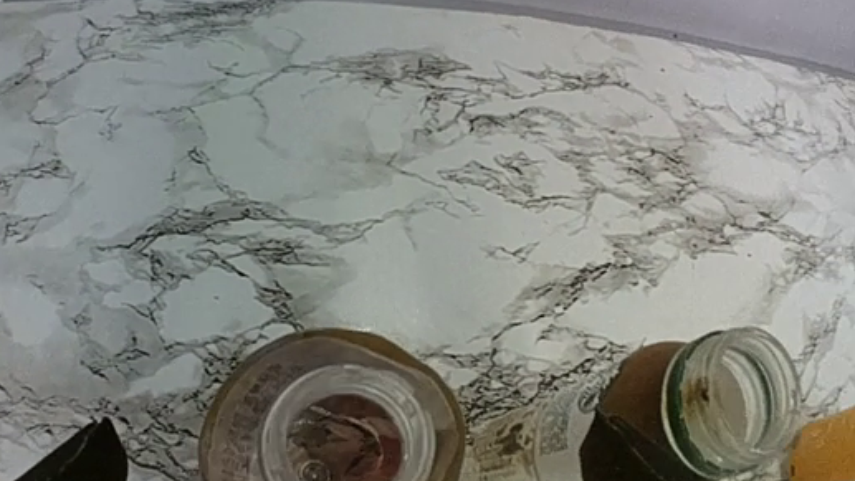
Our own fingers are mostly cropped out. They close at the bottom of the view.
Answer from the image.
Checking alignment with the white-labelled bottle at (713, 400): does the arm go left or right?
Right.
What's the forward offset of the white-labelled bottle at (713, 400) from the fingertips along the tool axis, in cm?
1.3cm.
